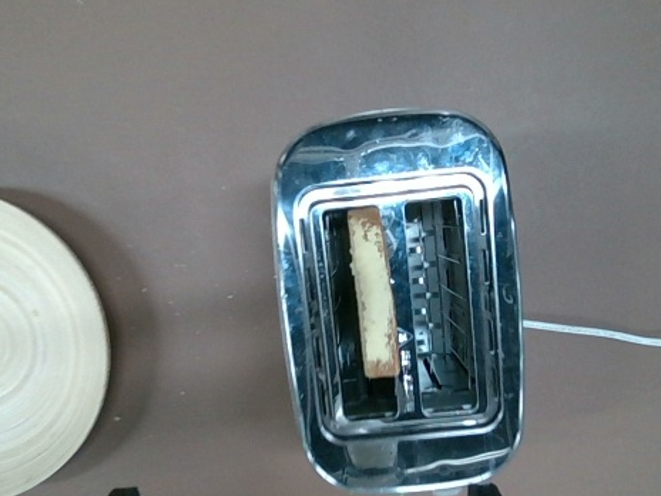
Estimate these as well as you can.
the toaster measured width: 6.1 in.
length of the toaster: 9.8 in.
